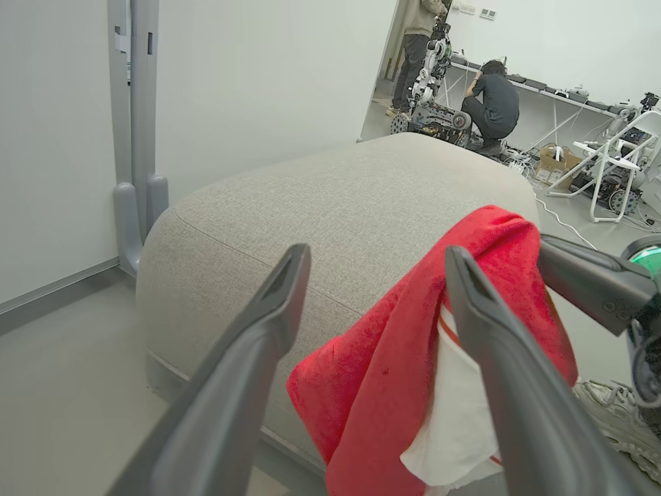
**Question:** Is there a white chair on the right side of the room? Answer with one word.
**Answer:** Yes

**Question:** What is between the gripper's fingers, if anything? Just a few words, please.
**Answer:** A red and white cloth

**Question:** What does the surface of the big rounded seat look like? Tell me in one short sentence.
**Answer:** It has a finely flecked, woven-looking beige-grey fabric with a seam running along it.

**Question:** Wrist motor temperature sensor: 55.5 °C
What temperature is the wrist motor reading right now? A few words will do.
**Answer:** 55.5 °C

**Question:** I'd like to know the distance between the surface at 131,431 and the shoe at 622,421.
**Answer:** It comes to 87.1 centimeters.

